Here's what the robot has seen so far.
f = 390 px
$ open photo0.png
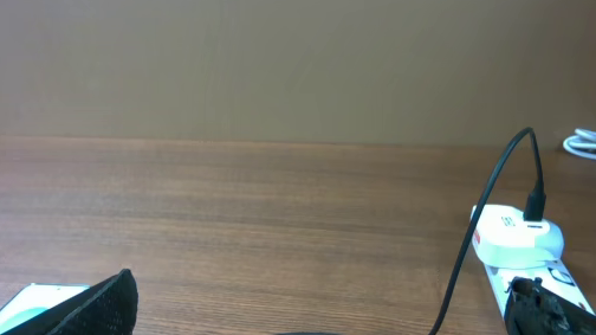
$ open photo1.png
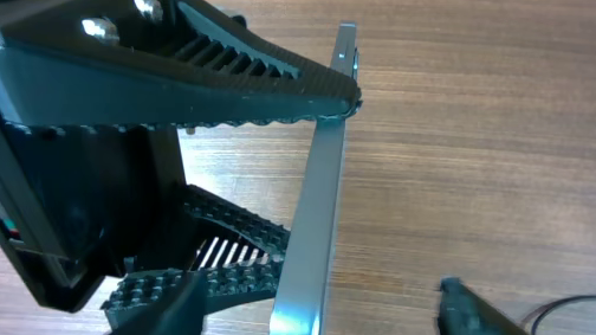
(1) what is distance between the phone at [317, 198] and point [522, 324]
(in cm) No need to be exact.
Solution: 36cm
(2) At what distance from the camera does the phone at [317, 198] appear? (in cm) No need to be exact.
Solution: 10cm
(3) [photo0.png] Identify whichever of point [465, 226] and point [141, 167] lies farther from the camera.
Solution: Point [141, 167]
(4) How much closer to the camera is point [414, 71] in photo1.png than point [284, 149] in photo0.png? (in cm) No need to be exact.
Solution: 18cm
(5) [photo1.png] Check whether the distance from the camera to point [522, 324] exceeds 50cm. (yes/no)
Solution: No
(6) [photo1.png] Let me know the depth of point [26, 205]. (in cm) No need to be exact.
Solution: 11cm
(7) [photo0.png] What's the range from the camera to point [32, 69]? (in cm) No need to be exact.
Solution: 67cm
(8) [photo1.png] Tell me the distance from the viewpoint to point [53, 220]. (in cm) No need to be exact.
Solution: 11cm
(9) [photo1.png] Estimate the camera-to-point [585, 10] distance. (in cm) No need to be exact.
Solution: 44cm
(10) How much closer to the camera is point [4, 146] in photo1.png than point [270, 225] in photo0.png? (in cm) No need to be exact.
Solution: 34cm
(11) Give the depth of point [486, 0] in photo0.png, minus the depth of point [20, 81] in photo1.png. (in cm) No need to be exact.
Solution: 43cm
